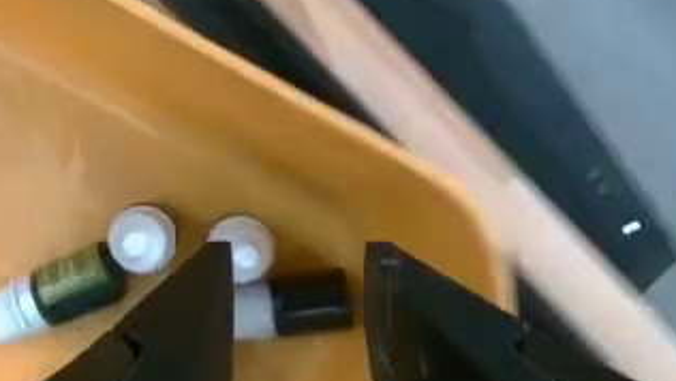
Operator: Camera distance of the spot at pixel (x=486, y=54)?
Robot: I'd estimate 23.6 in.
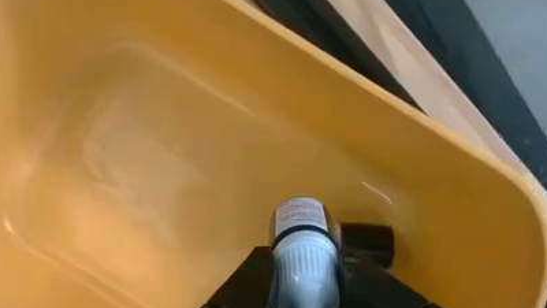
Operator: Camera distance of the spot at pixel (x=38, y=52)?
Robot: I'd estimate 7.2 in.
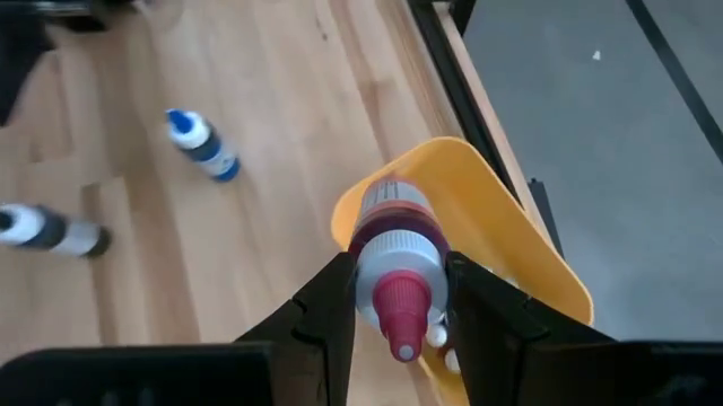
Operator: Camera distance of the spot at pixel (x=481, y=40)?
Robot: I'd estimate 56.3 in.
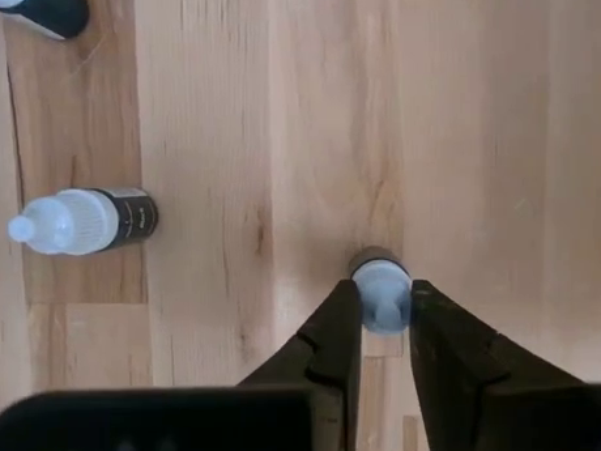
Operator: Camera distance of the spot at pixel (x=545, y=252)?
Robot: I'd estimate 5.2 in.
